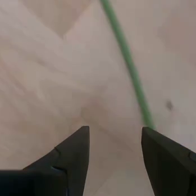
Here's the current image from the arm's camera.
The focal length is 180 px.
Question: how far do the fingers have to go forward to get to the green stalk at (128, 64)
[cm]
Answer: Around 4.4cm to go.

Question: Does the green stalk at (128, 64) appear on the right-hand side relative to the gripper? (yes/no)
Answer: Yes

